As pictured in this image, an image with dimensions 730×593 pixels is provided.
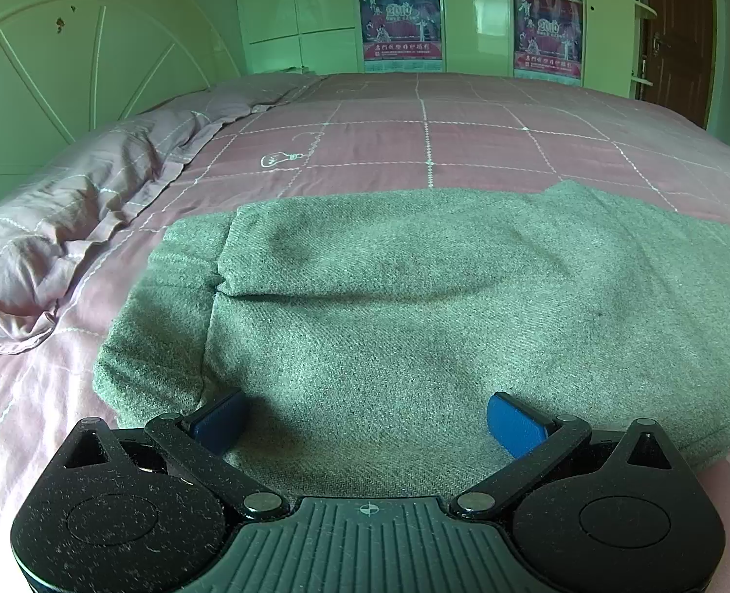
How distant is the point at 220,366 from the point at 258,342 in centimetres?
2.1

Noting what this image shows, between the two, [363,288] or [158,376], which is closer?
[158,376]

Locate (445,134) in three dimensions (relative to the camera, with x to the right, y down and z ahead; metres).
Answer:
(0.109, -0.223, 0.456)

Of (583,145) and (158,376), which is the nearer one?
(158,376)

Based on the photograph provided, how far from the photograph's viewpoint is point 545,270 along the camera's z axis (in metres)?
0.194

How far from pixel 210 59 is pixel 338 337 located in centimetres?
152.8

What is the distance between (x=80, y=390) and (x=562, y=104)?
0.954 meters

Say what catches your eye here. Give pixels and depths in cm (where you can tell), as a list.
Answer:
- brown door [682,46]
- pink checked bedspread [467,134]: 45.3 cm
- grey-green pants [418,304]: 18.2 cm
- rumpled pale pillow [73,226]: 29.7 cm
- white headboard [78,80]

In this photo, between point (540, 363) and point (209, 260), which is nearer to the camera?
point (540, 363)

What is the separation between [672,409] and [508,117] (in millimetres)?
536

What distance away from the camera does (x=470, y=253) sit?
0.203 metres

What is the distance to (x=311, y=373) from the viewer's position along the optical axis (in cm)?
15.2

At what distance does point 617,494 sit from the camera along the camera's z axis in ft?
0.170

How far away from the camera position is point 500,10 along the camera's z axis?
128.4cm

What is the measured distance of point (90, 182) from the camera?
371 millimetres

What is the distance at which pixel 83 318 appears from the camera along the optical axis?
221 mm

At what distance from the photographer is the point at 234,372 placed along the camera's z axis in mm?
150

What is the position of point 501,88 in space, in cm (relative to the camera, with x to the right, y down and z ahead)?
(35.2, -54.9, 79.8)
